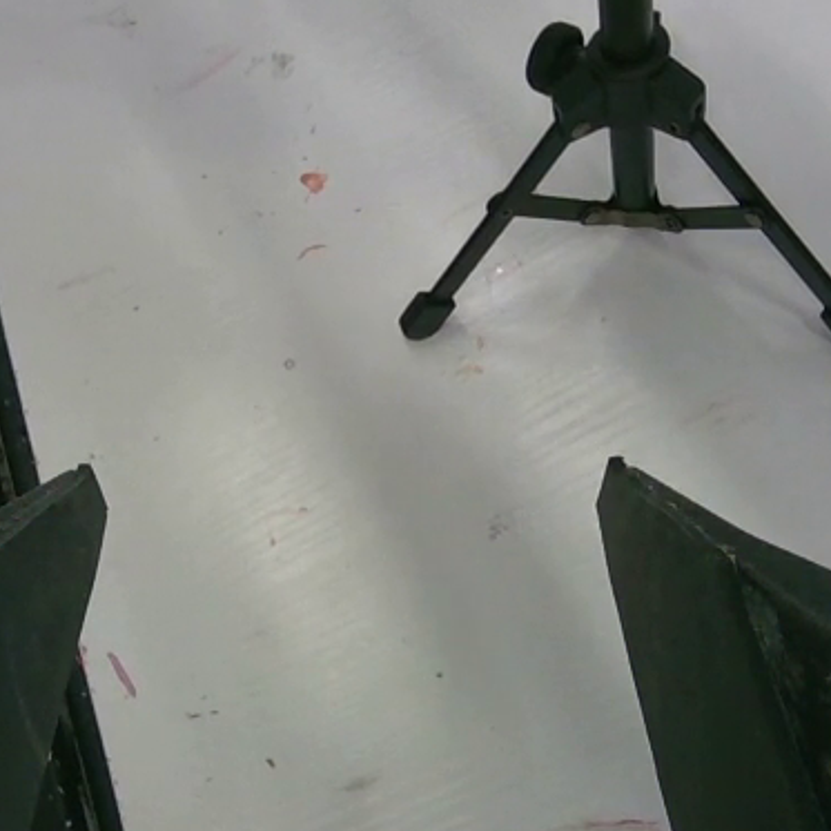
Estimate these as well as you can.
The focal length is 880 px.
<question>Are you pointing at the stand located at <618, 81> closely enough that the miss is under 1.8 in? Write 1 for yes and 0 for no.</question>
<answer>0</answer>
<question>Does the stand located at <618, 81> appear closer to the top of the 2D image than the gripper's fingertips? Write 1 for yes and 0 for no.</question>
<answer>1</answer>
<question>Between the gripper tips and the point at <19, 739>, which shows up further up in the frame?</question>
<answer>the gripper tips</answer>
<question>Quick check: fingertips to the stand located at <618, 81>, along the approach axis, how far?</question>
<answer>13.5 cm</answer>
